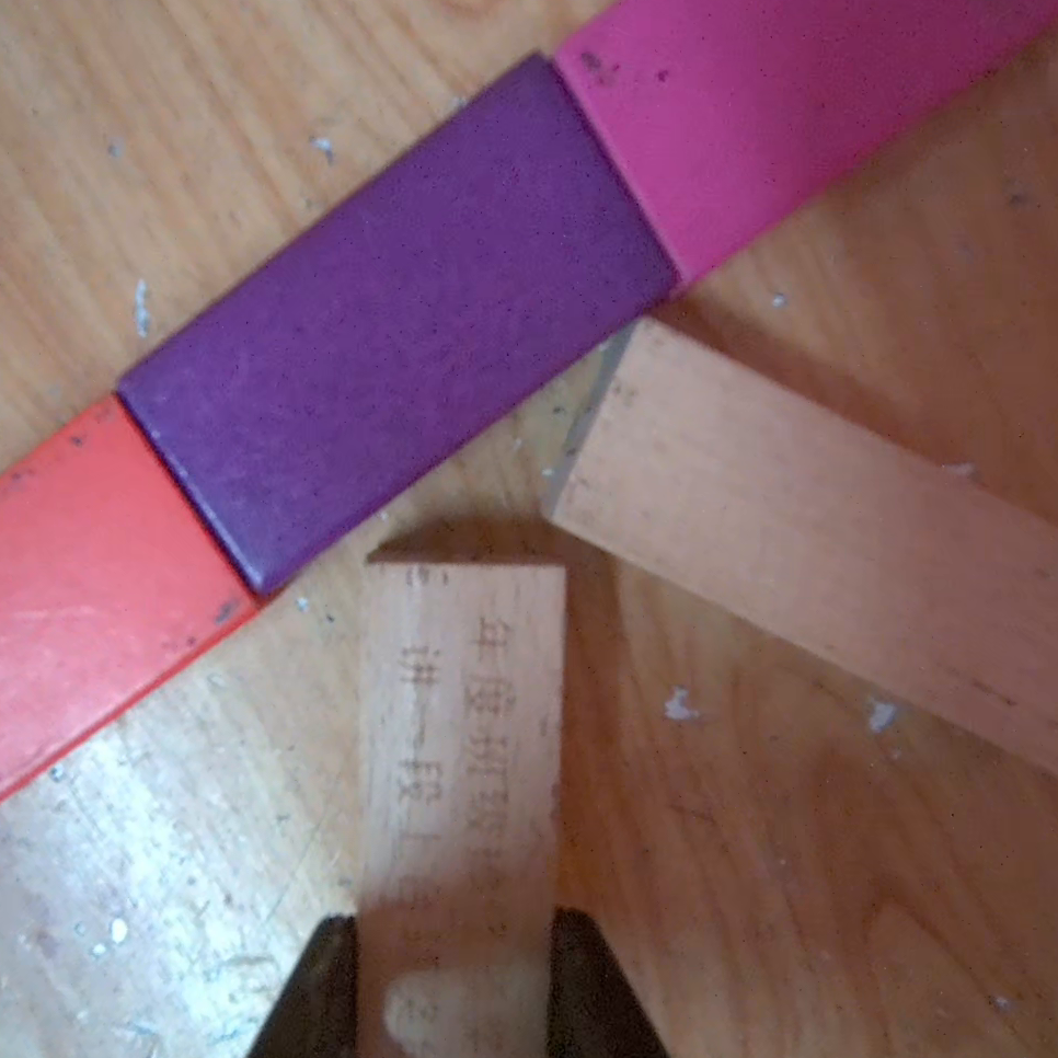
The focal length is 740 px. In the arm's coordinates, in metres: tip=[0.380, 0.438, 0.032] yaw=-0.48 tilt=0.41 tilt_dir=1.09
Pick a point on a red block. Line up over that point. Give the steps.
Red block: pixel (71, 587)
Going straight down, the gripper lands at: (459, 956)
Offset right in the image ≈ -0.046 m
Offset up in the image ≈ 0.046 m
Image right, in the arm's axes = (cos(yaw), sin(yaw)) = (cos(-0.48), sin(-0.48)) = (0.887, -0.462)
Image up, in the arm's axes = (-sin(yaw), cos(yaw)) = (0.462, 0.887)
Move = offset right × image right + offset up × image up = -0.046 × (0.887, -0.462) + 0.046 × (0.462, 0.887) = (-0.020, 0.062) m
New position = tip + move = (0.380, 0.438) + (-0.020, 0.062) = (0.360, 0.500) m
Distance to move = √((-0.020)² + 0.062²) = 0.065 m
Already lined up (within 0.02 m)? 0.065 ≥ 0.02, so no
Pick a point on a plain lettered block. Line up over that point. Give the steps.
Plain lettered block: pixel (721, 482)
Going straight down, the gripper lands at: (459, 956)
Offset right in the image ≈ 0.030 m
Offset up in the image ≈ 0.057 m
Image right, in the arm's axes = (cos(yaw), sin(yaw)) = (cos(-0.48), sin(-0.48)) = (0.887, -0.462)
Image up, in the arm's axes = (-sin(yaw), cos(yaw)) = (0.462, 0.887)
Move = offset right × image right + offset up × image up = 0.030 × (0.887, -0.462) + 0.057 × (0.462, 0.887) = (0.053, 0.037) m
New position = tip + move = (0.380, 0.438) + (0.053, 0.037) = (0.433, 0.475) m
Distance to move = √(0.053² + 0.037²) = 0.065 m
Already lined up (within 0.02 m)? 0.065 ≥ 0.02, so no
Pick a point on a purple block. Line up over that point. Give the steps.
Purple block: pixel (458, 282)
Going straight down, the gripper lands at: (459, 956)
Offset right in the image ≈ -0.001 m
Offset up in the image ≈ 0.078 m
Image right, in the arm's axes = (cos(yaw), sin(yaw)) = (cos(-0.48), sin(-0.48)) = (0.887, -0.462)
Image up, in the arm's axes = (-sin(yaw), cos(yaw)) = (0.462, 0.887)
Move = offset right × image right + offset up × image up = -0.001 × (0.887, -0.462) + 0.078 × (0.462, 0.887) = (0.035, 0.070) m
New position = tip + move = (0.380, 0.438) + (0.035, 0.070) = (0.415, 0.508) m
Distance to move = √(0.035² + 0.070²) = 0.078 m
Already lined up (within 0.02 m)? 0.078 ≥ 0.02, so no
